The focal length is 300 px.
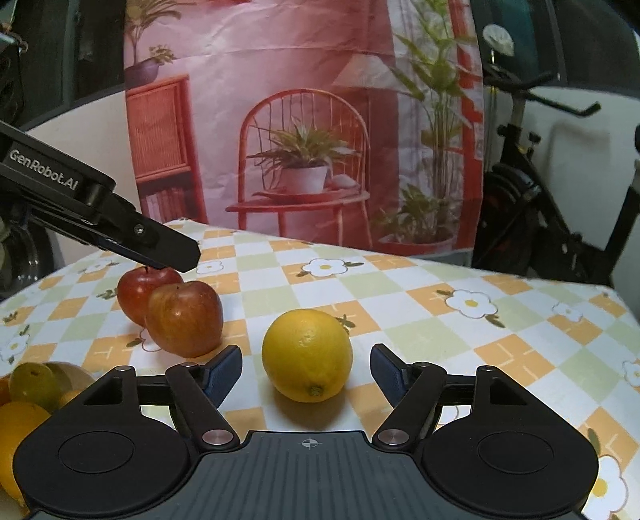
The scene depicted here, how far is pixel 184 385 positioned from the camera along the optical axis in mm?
80

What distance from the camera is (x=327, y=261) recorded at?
39.1 centimetres

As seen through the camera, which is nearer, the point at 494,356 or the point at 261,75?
the point at 494,356

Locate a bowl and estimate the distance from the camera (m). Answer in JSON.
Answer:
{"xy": [70, 370], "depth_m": 0.171}

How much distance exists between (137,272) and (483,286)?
0.367m

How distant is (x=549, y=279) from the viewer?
33.00 inches

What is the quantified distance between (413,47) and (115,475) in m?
1.160

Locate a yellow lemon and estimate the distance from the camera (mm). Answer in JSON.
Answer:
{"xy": [308, 354], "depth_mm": 159}

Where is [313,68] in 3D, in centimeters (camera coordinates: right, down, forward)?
(2.2, -63.9, 73.9)

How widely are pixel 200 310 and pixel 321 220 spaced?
2.606 ft

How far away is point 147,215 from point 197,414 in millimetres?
926

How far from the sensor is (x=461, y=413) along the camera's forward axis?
6.04 inches

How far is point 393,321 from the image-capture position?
0.260m

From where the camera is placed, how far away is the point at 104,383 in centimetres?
6.8

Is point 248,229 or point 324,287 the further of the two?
point 248,229

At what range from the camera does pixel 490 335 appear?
0.730 ft

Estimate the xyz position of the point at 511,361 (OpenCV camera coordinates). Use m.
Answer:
(0.162, 0.064, 0.190)

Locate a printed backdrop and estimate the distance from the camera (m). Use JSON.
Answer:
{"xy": [304, 120], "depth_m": 0.813}

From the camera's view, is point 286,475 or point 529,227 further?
point 529,227

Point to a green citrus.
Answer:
[34, 384]

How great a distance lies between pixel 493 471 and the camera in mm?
39
